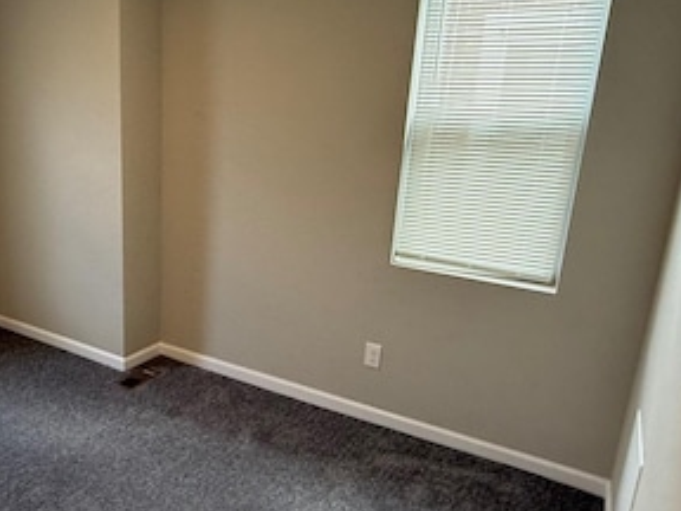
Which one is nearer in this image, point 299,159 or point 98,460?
point 98,460

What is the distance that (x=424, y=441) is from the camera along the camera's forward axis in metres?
2.82

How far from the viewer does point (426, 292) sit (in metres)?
2.70

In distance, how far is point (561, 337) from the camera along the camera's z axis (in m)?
2.54

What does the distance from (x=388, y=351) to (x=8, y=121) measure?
8.11 feet

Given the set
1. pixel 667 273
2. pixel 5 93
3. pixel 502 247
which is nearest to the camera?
pixel 667 273

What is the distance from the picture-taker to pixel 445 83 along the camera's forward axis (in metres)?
2.51

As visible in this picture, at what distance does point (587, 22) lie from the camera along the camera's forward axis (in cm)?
231

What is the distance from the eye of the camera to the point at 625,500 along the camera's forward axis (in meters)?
2.04

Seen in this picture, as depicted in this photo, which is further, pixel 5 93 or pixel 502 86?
pixel 5 93

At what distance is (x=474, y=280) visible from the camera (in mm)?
2615

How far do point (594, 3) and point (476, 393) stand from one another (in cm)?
158

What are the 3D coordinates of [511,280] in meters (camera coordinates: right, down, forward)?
(0.66, 0.10, 2.59)

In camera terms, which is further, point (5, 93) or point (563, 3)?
point (5, 93)

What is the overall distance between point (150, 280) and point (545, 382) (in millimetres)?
2016

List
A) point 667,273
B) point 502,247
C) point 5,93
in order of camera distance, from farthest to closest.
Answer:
point 5,93 → point 502,247 → point 667,273

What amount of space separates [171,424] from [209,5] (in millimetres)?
2036

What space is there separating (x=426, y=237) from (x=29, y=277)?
2.35 metres

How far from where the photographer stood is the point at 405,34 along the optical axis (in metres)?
2.51

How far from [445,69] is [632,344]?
126cm

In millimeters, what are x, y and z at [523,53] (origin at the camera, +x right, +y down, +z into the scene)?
(652, -764, 2394)

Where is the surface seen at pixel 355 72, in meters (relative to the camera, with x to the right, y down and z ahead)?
(0.04, -0.80, 2.61)

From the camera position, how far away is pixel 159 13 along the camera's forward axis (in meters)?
2.90
